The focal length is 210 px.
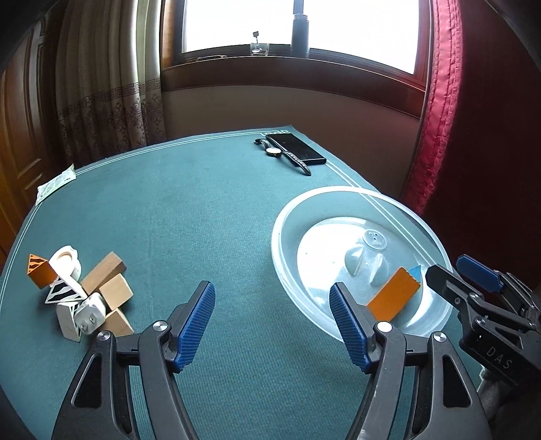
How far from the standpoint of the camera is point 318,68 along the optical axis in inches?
20.55

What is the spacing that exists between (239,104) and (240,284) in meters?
0.696

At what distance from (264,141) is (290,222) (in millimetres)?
276

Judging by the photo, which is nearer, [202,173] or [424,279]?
[424,279]

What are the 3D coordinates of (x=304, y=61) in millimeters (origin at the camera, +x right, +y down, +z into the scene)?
(112, -555, 516)

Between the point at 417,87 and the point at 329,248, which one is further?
the point at 417,87

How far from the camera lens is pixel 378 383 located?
0.044 m

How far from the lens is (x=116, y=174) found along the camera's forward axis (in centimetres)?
34.2

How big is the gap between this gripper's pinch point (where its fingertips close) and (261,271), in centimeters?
8.2

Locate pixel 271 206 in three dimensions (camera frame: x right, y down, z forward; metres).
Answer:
(0.001, -0.032, 0.289)

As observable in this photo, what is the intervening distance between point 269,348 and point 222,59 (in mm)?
834

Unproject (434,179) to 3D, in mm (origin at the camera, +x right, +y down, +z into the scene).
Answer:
(438, -133, 421)

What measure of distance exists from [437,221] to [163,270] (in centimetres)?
64.9

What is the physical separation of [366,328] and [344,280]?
0.465 feet

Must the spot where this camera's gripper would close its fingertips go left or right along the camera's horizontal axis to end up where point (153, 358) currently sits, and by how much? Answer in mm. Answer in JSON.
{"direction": "left", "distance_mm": 40}

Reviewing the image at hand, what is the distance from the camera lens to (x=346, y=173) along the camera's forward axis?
0.383m

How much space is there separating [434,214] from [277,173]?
0.465 meters

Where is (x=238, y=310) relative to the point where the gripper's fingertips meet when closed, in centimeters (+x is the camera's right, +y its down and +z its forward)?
(-3.0, 3.9, 4.8)

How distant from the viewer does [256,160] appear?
1.281 feet

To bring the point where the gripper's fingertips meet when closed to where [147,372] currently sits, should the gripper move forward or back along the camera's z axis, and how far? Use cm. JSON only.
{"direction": "back", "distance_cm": 8.4}

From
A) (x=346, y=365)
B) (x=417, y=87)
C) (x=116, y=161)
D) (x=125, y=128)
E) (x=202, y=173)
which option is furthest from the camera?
(x=125, y=128)

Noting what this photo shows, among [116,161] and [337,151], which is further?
[337,151]

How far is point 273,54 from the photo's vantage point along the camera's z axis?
546mm

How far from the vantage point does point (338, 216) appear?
0.282 metres

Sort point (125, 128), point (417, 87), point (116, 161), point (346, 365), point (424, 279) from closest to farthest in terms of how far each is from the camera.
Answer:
point (346, 365) < point (424, 279) < point (116, 161) < point (417, 87) < point (125, 128)

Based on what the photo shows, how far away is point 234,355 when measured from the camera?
14.8cm

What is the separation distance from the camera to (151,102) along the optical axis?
2.116ft
